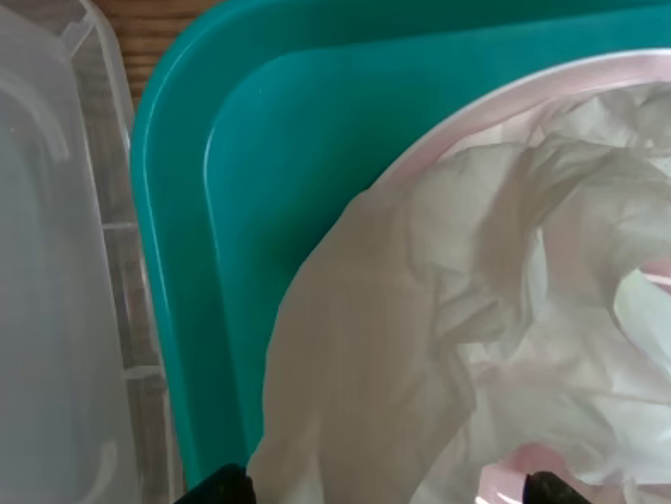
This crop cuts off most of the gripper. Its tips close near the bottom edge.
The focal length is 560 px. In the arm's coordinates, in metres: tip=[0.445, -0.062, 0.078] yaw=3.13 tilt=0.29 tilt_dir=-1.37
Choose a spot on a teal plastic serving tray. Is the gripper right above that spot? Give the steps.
Teal plastic serving tray: pixel (309, 79)
Spot straight below the gripper: (402, 364)
Offset right in the picture ~ -0.028 m
Offset up in the picture ~ 0.084 m
Picture right, in the arm's axes = (cos(yaw), sin(yaw)) = (cos(3.13), sin(3.13)) = (-1.000, 0.012)
Picture up, in the arm's axes = (-sin(yaw), cos(yaw)) = (-0.012, -1.000)
Move = offset right * picture right + offset up * picture up = -0.028 * (-1.000, 0.012) + 0.084 * (-0.012, -1.000) = (0.027, -0.084) m
Target = tip + move = (0.445, -0.062) + (0.027, -0.084) = (0.472, -0.146) m
Length of the move = sqrt(0.027**2 + (-0.084)**2) = 0.088 m
Lined up (within 0.02 m)? 0.088 >= 0.02, so no
